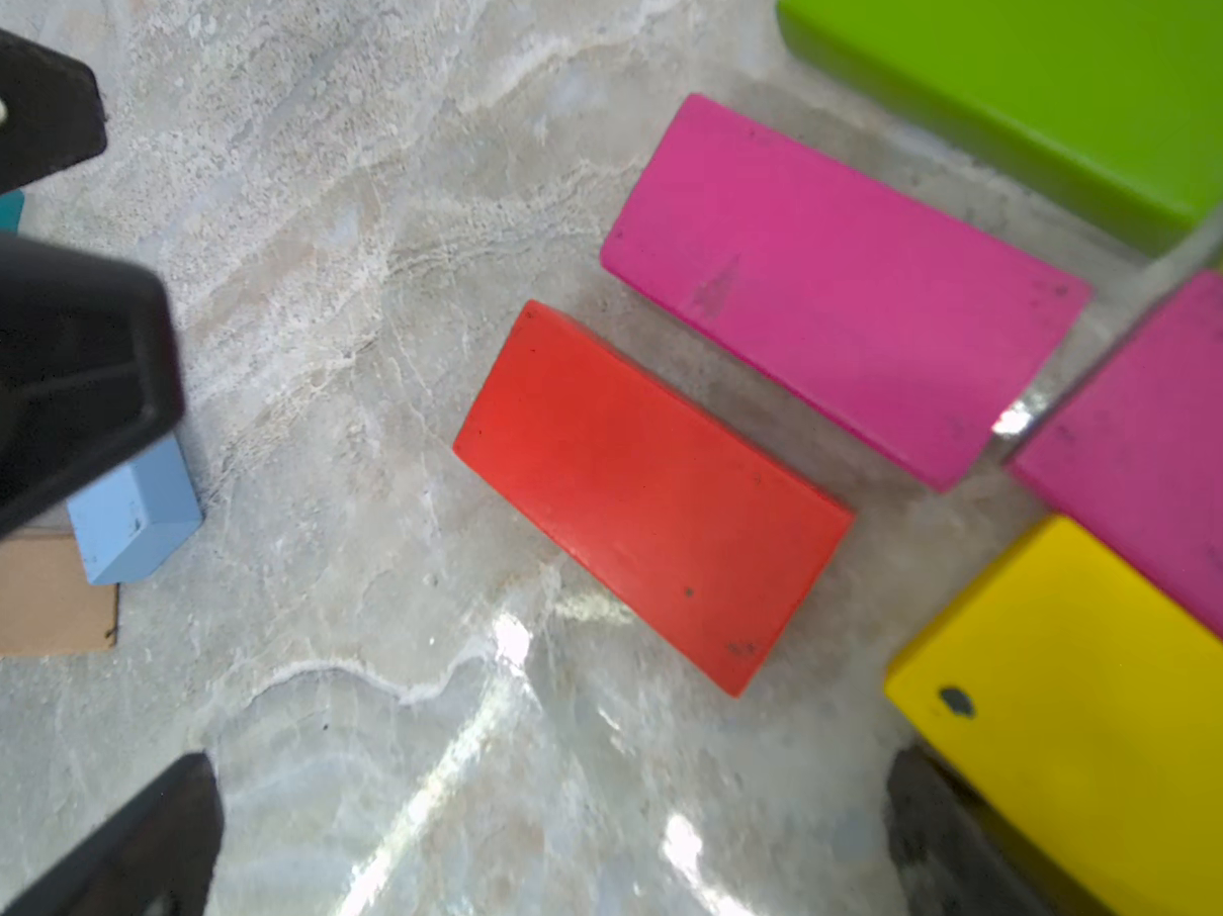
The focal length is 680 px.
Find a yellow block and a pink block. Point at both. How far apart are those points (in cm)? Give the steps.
Yellow block: at (1176, 783), depth ≈ 7.5 cm
Pink block: at (886, 310), depth ≈ 9.1 cm
Offset across the image ≈ 5.6 cm
Depth offset = 9.1 - 7.5 = 1.6 cm
Straight-line distance = sqrt(offset across the image^2 + depth offset^2) = sqrt(5.6^2 + 1.6^2) = 5.8 cm
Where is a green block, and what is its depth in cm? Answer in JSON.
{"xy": [1096, 28], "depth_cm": 8.3}
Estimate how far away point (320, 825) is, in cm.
14.8
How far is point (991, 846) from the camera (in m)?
0.074
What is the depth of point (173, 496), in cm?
16.8
